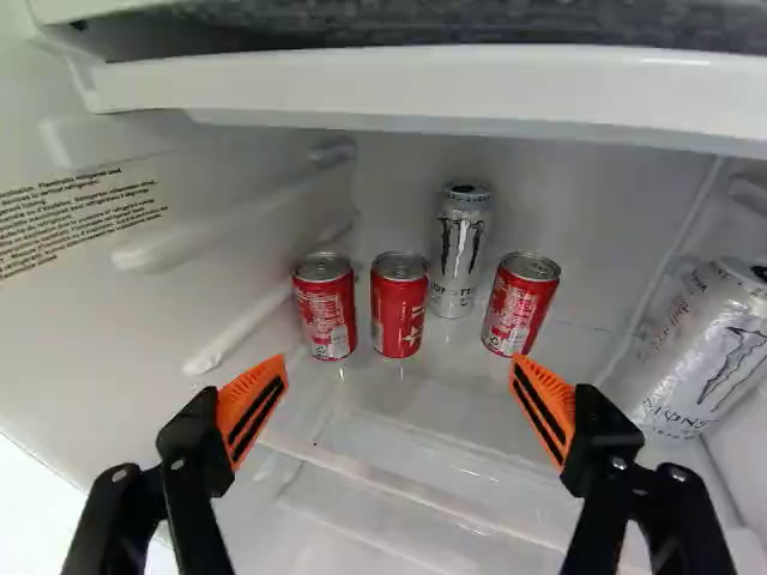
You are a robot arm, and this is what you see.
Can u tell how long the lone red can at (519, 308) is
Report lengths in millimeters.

111 millimeters

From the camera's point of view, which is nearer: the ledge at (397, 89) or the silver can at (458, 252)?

The ledge

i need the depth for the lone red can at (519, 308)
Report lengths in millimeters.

274 millimeters

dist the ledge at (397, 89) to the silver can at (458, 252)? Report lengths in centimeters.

23.6 centimeters

